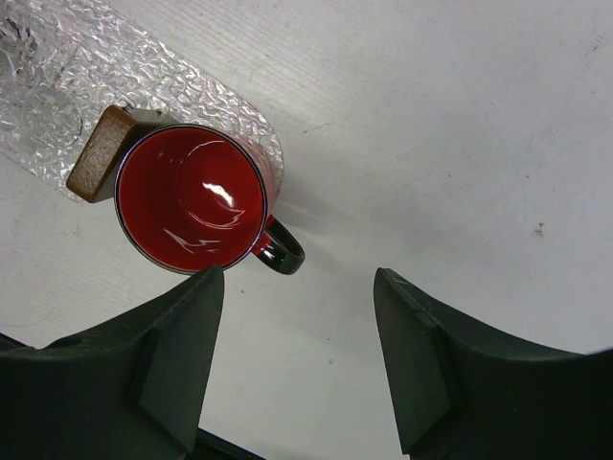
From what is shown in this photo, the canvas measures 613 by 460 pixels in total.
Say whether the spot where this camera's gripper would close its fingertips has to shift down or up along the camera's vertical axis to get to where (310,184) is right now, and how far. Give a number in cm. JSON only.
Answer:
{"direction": "up", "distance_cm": 5.4}

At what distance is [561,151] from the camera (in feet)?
0.956

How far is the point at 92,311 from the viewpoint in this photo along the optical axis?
33.1cm

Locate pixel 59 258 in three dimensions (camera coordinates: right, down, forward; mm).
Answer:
(-209, 25, 319)

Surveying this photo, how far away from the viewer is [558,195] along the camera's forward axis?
0.300 m

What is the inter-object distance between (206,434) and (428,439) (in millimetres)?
335

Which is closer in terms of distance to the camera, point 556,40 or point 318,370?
point 556,40

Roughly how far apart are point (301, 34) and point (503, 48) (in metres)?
0.149

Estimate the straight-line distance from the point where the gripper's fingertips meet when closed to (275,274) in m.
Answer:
0.173

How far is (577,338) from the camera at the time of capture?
0.329 metres

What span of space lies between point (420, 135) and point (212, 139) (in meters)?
0.157

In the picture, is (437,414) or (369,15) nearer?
(437,414)

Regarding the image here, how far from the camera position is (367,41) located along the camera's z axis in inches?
10.84

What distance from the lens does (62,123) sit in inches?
11.37

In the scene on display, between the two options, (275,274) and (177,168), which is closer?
(177,168)

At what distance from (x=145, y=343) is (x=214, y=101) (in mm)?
244

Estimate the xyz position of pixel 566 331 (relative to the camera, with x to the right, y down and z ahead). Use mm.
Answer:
(230, 90, 328)

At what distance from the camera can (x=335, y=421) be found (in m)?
0.354

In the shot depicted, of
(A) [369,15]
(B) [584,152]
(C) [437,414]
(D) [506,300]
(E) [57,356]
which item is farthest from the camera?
(D) [506,300]

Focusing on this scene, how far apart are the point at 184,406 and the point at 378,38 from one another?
0.883 ft

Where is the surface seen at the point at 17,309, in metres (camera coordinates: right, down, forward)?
(-0.255, 0.071, 0.332)

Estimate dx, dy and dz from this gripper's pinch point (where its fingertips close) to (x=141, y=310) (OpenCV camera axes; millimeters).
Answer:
(-39, 2, -53)

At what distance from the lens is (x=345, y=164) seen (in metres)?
0.297

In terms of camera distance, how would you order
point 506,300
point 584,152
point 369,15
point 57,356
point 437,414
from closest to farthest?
point 57,356 → point 437,414 → point 369,15 → point 584,152 → point 506,300

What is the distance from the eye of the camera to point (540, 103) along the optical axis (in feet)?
0.929

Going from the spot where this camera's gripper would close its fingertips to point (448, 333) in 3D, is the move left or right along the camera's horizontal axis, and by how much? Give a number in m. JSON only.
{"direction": "right", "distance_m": 0.034}

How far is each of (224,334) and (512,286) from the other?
25.3cm
